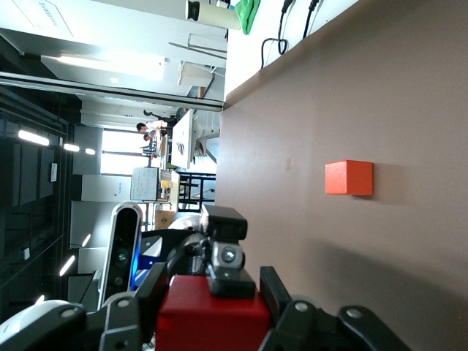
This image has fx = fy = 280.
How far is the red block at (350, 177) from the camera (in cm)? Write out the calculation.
Actual size ≈ 6.4 cm
Endpoints: (325, 177), (372, 177)
Apparent size = 372 − 325 = 47 px
Distance = focal length × actual size / apparent size = 280 × 6.4 / 47 = 38.1 cm
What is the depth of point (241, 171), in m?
0.940
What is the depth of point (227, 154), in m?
1.099
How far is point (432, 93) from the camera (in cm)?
33.0
